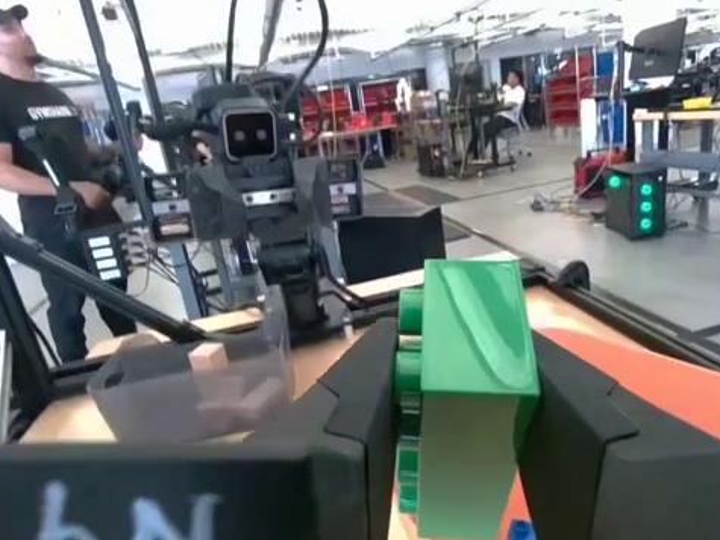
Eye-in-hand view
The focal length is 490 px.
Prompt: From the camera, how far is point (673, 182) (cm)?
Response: 340.9 cm

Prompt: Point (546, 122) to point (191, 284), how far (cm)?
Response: 482.8 cm

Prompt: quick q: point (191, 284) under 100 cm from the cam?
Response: no

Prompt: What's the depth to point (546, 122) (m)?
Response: 5.464 m

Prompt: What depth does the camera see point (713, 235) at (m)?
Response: 2.981 m

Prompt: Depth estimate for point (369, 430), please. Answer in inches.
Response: 2.6 in

